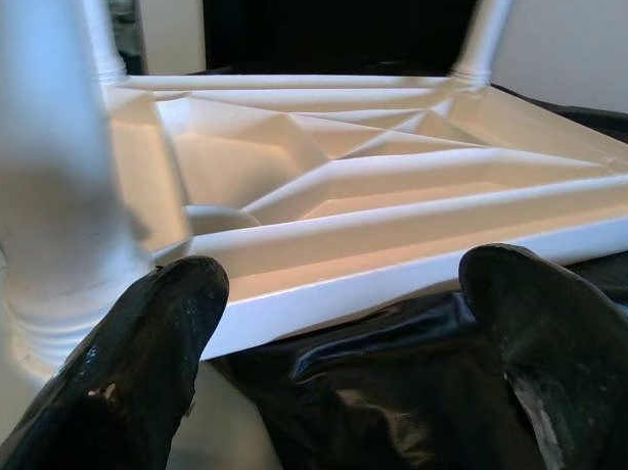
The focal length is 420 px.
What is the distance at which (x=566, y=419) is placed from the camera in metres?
0.067

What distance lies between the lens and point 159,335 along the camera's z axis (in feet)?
0.226

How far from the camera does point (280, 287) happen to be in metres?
0.181

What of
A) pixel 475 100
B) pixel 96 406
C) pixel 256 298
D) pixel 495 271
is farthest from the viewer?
pixel 475 100

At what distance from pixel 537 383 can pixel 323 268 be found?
130 mm

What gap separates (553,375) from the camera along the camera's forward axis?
0.069 meters

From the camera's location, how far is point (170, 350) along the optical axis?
71 mm

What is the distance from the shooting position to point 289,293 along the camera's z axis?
18.0 centimetres

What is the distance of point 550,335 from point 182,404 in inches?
2.63

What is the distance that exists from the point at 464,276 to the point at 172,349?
7.0 cm

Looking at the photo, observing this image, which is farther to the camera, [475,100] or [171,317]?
[475,100]

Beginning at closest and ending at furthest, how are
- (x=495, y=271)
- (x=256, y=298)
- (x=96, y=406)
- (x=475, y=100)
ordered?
1. (x=96, y=406)
2. (x=495, y=271)
3. (x=256, y=298)
4. (x=475, y=100)

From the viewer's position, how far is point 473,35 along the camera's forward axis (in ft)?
1.546

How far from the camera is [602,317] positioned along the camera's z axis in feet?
0.215

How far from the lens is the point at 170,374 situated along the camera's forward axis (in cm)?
7.1

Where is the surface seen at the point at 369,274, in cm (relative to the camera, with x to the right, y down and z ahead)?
(2.6, 1.8, 19.2)

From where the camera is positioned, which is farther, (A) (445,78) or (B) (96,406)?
(A) (445,78)

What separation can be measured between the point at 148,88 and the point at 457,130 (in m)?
0.296

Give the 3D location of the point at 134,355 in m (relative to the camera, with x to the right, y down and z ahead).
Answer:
(-0.027, 0.018, 0.063)

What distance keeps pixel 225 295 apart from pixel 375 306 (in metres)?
0.113

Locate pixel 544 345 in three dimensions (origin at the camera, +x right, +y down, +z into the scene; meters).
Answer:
(0.039, 0.019, 0.071)

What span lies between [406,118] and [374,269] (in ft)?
0.887

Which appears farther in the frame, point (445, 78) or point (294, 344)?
point (445, 78)
